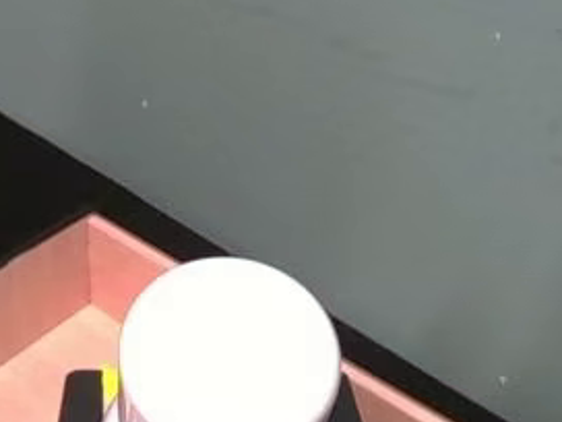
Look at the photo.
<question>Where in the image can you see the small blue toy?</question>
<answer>No small blue toy in this image.</answer>
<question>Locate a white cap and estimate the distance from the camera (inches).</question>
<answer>(x=230, y=377), 4.8 inches</answer>
